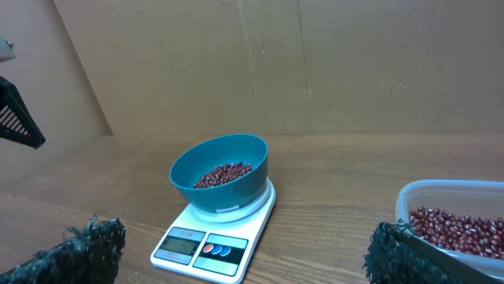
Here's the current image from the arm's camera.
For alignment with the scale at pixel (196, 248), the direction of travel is left.
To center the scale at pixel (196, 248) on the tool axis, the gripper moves 80 mm to the left and 227 mm down.
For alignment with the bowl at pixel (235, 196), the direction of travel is left.
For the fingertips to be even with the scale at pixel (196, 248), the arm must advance 202 mm.
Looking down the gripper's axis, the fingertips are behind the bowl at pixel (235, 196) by 234 mm.
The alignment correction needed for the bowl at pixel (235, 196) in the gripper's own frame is 22 mm to the left and 156 mm down.
